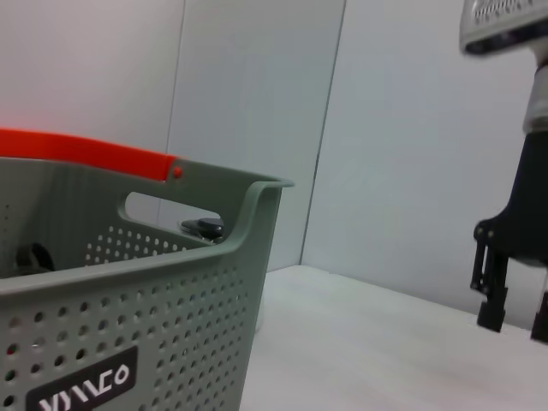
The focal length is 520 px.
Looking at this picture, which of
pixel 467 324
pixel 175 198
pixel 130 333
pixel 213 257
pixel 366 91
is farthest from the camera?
pixel 366 91

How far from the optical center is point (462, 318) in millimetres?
791

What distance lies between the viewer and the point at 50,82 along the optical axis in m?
0.469

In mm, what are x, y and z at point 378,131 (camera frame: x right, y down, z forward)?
(187, -132, 892)

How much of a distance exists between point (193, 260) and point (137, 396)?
71 mm

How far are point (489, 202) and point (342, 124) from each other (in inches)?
10.79

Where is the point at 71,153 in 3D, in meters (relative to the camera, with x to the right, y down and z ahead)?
(-0.177, -0.050, 0.471)

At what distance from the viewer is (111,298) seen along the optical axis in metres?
0.227

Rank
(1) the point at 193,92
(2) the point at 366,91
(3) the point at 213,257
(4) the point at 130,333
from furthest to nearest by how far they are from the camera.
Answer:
(2) the point at 366,91 > (1) the point at 193,92 > (3) the point at 213,257 > (4) the point at 130,333

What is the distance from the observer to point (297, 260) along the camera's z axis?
3.161ft

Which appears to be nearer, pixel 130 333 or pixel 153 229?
pixel 130 333

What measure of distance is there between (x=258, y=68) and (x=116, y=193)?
34.0 centimetres

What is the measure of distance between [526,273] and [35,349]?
777 millimetres

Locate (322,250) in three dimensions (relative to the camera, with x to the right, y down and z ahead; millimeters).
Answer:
(98, 76, 953)

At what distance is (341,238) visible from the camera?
935mm

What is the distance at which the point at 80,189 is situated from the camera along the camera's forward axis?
47.2cm

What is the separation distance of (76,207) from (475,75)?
638mm

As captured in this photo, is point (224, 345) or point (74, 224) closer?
point (224, 345)

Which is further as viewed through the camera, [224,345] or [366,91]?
[366,91]

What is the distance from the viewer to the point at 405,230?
883mm

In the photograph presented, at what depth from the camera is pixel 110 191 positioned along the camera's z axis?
1.524ft

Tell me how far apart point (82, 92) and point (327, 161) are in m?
0.521

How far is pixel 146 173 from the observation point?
0.449 m
